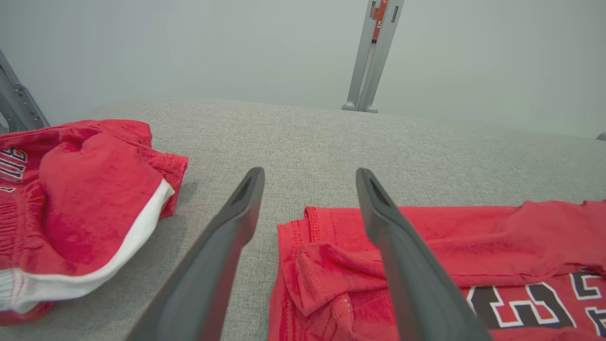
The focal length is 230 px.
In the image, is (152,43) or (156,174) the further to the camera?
(152,43)

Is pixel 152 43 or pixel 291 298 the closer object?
pixel 291 298

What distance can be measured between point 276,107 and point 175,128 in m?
0.148

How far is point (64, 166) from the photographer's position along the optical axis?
14.2 cm

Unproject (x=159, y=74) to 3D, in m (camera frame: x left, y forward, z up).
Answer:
(0.404, 0.650, 0.251)

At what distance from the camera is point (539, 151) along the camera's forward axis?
34.3 cm

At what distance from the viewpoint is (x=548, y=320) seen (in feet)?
0.508

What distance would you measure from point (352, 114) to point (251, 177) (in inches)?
12.69

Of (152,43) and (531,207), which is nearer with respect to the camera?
(531,207)

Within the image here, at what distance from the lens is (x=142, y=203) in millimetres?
147

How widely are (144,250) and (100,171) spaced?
0.225 feet

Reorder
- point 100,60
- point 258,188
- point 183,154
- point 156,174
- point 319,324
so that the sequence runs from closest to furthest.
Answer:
1. point 258,188
2. point 319,324
3. point 156,174
4. point 183,154
5. point 100,60

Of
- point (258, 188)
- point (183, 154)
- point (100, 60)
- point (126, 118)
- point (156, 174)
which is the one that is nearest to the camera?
point (258, 188)

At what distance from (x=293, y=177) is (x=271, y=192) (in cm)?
3.1

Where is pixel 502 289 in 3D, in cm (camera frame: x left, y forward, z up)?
(-15.2, 17.0, -9.7)

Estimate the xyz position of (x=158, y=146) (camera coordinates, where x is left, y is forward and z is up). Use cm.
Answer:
(16.8, 27.0, 2.0)

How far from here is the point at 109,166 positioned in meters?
0.148

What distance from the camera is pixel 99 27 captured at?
0.566m

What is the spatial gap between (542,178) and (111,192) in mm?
449

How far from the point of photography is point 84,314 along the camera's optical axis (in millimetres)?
141

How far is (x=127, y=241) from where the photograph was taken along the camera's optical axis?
5.31 inches

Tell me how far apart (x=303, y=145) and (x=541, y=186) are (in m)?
0.292

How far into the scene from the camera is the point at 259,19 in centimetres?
56.7
